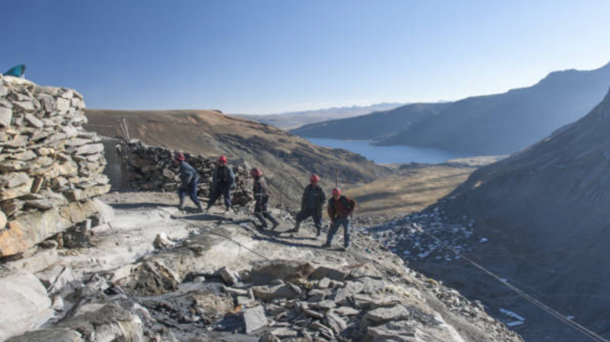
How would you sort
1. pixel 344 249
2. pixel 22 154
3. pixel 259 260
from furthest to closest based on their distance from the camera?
pixel 344 249
pixel 259 260
pixel 22 154

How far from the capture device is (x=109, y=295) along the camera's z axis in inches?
185

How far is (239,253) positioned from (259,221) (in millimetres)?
2063

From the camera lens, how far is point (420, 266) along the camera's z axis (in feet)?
65.5

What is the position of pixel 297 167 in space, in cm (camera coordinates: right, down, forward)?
(-108, -44, 4916)

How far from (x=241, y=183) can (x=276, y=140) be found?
4335 centimetres

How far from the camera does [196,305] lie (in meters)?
4.92

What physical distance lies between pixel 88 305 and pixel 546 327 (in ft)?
53.6

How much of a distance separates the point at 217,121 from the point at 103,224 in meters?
55.1

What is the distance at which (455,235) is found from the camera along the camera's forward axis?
81.9ft

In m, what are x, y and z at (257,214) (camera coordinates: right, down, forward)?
(-1.20, 1.11, 9.23)

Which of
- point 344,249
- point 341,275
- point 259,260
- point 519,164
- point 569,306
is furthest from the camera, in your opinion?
point 519,164

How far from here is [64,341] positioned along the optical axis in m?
3.07

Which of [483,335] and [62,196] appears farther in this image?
[483,335]

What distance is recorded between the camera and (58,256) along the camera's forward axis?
18.0ft

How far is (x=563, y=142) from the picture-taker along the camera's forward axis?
35.6 meters

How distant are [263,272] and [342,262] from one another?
243 cm

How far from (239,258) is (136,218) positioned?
8.51 feet

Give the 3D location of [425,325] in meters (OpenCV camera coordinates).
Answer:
(1.60, 2.06, 4.82)

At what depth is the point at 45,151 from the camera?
532 centimetres

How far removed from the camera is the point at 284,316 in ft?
15.7

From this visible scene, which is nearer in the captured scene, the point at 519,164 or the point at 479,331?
the point at 479,331

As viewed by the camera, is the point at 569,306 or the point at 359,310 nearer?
the point at 359,310
